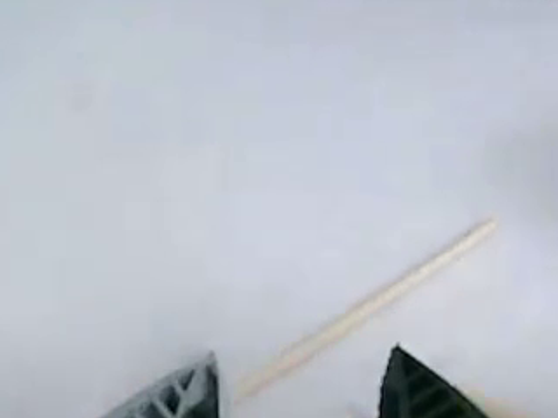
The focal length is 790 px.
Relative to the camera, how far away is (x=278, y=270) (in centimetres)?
26.9

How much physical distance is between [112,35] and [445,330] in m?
0.202

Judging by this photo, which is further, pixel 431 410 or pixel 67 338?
pixel 67 338

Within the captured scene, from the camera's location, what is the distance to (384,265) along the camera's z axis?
10.73 inches

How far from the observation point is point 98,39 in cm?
35.5

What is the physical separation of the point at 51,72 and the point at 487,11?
20.2 cm

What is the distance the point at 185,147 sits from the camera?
31.0 cm

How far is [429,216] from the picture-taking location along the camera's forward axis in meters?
0.288

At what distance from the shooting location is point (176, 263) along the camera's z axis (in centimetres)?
27.0

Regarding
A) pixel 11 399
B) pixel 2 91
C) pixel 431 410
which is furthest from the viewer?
pixel 2 91

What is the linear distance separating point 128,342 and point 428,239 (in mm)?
110

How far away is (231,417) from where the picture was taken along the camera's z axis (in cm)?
23.2

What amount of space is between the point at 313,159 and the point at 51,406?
0.135 metres

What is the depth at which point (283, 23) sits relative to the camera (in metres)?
0.370

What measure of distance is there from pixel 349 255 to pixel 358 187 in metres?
0.033

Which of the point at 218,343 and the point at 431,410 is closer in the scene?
the point at 431,410

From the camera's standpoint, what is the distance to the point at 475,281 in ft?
0.884

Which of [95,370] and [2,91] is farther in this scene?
[2,91]

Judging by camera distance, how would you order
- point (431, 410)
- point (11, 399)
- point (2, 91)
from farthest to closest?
point (2, 91) → point (11, 399) → point (431, 410)

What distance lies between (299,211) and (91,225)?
0.245ft

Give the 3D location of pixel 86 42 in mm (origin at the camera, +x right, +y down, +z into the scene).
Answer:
(-86, -75, 353)

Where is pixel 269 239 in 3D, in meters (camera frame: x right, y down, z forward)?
(-0.003, 0.011, 0.278)

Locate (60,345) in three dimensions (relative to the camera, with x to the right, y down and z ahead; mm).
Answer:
(-69, 43, 247)
